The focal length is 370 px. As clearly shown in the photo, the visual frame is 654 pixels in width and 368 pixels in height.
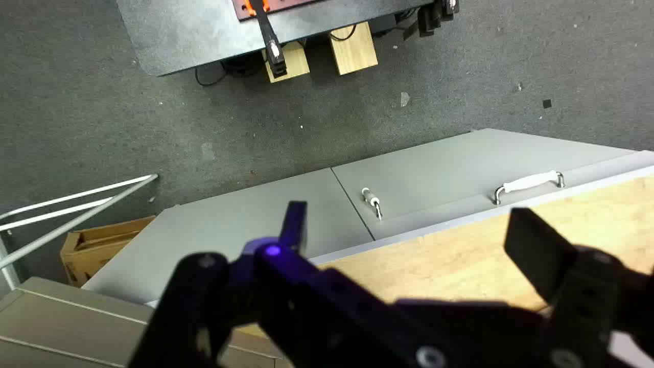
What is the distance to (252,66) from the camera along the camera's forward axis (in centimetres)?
151.5
